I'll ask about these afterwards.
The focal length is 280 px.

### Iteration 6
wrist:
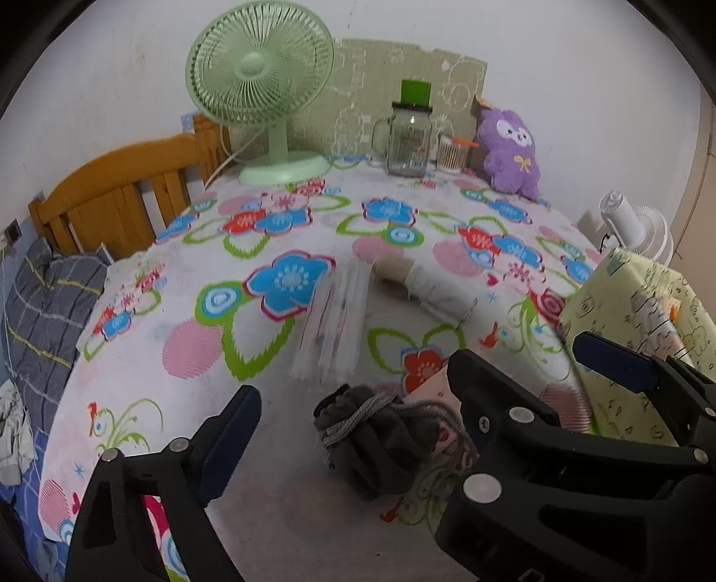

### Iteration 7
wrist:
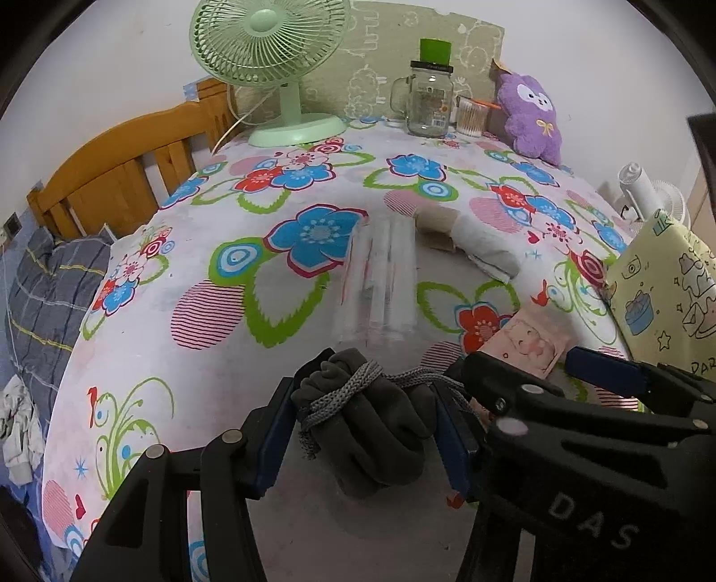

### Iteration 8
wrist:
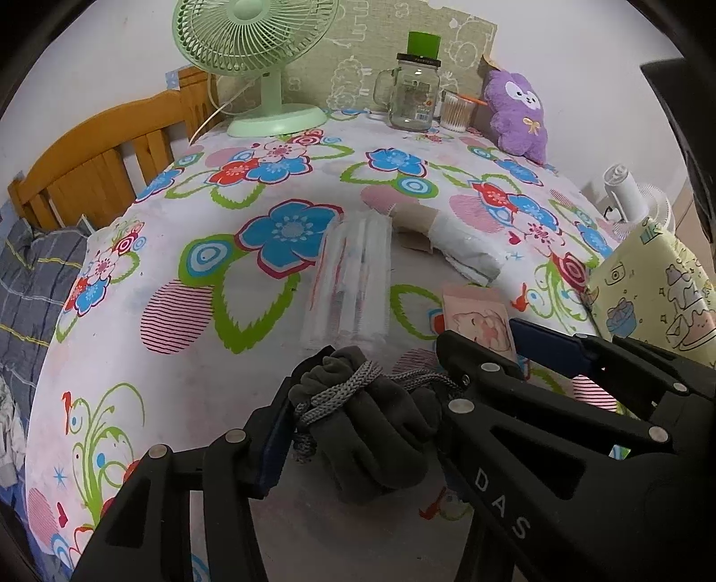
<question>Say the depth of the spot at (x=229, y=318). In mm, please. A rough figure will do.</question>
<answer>About 148mm.</answer>
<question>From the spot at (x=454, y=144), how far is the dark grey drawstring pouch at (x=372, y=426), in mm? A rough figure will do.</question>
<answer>About 442mm.</answer>
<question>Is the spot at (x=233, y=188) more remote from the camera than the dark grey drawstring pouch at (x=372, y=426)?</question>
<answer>Yes.</answer>
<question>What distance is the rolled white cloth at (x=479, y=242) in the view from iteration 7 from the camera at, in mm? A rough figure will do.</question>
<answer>About 179mm.</answer>
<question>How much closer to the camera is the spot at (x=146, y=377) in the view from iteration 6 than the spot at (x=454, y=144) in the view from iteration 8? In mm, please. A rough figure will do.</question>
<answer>207mm.</answer>
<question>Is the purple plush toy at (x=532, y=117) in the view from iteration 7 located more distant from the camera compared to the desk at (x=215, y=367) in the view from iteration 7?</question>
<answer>Yes.</answer>
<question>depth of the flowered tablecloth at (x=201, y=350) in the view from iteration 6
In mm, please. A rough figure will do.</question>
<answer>About 182mm.</answer>
